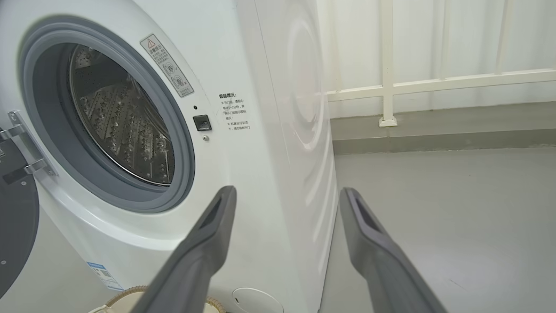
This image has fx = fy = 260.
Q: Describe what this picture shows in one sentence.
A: A white front-loading washing machine stands with its door open on a smooth grey floor near a white railing, with two grey gripper fingers in the foreground.
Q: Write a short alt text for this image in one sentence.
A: A gripper's view of an open white washing machine beside a bare grey floor.
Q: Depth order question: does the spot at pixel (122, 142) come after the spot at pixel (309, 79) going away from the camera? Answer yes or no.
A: yes
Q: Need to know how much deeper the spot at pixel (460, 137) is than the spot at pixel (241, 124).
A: 613mm
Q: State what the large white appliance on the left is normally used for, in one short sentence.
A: It is normally used for washing clothes and other laundry.
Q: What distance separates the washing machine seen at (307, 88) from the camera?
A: 476mm
